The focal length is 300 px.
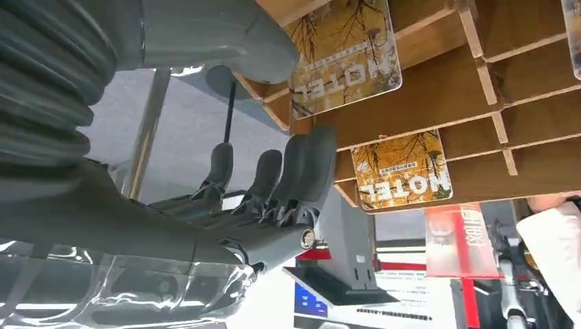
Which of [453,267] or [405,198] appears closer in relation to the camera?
[405,198]

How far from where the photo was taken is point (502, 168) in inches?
6.71

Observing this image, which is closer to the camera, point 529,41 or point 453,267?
point 529,41

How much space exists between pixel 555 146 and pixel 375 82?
0.378ft

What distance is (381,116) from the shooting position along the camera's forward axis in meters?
0.171

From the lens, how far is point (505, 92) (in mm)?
135

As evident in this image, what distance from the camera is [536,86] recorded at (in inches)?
5.08

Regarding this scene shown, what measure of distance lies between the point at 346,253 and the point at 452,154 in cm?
115.2

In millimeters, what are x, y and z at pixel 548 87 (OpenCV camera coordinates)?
(111, -34, 126)

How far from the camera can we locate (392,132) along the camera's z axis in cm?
16.2

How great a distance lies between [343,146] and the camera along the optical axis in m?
0.180

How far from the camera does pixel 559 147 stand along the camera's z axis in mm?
158

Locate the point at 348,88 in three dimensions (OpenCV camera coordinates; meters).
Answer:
(0.026, -0.036, 0.134)

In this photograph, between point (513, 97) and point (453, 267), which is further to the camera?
point (453, 267)

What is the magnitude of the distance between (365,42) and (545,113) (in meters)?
0.097

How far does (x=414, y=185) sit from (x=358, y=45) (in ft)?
0.293

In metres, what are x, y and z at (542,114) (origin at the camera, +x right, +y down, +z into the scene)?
(0.123, -0.026, 0.144)

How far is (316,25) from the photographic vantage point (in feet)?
0.461

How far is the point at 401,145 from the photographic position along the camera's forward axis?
17.8 centimetres

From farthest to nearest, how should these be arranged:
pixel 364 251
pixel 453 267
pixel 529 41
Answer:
1. pixel 364 251
2. pixel 453 267
3. pixel 529 41

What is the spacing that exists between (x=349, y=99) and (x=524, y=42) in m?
0.070

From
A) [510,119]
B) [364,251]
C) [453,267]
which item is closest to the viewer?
[510,119]
